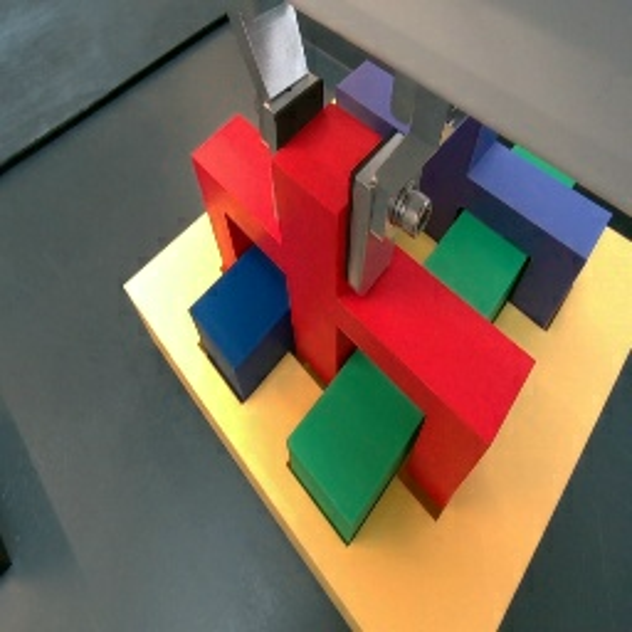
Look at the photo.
point (465, 527) depth from viewpoint: 17.0 centimeters
point (598, 272) z-depth: 22.2 centimeters
closer to viewer point (415, 418) vs point (181, 97): point (415, 418)
range point (556, 285) to point (381, 475): 11.8 centimeters
sensor-to-point (529, 588) distance: 20.6 centimeters
farther object (point (381, 475) | point (556, 285)): point (556, 285)
dist point (415, 418) to point (181, 97): 36.4 centimeters
point (529, 588) to point (598, 272) dist: 14.0 centimeters
